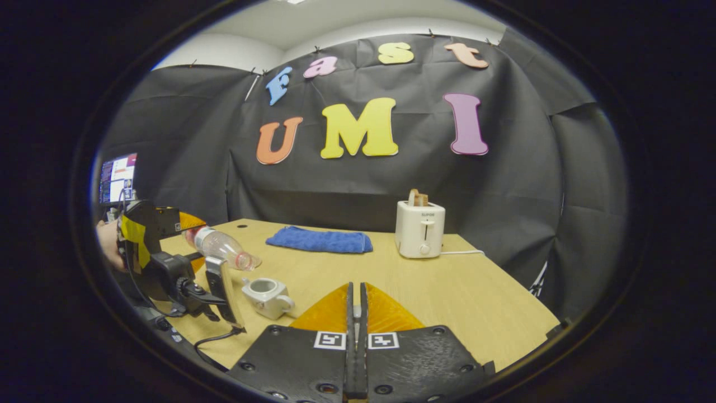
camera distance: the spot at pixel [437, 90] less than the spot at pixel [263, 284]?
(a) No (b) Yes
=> (a)
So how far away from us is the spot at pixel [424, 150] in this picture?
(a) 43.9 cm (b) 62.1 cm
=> (b)
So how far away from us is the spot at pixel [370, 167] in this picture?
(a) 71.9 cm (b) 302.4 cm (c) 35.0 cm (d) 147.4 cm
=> (a)
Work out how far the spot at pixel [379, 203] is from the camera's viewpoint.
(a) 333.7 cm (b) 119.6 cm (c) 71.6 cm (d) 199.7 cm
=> (c)
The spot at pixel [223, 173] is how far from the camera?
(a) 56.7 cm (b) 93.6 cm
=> (b)
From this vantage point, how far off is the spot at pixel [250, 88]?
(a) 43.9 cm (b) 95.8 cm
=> (b)
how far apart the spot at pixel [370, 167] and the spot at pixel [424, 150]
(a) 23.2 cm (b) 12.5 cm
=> (a)
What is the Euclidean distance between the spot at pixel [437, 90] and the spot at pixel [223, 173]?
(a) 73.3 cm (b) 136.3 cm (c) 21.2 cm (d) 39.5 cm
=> (b)
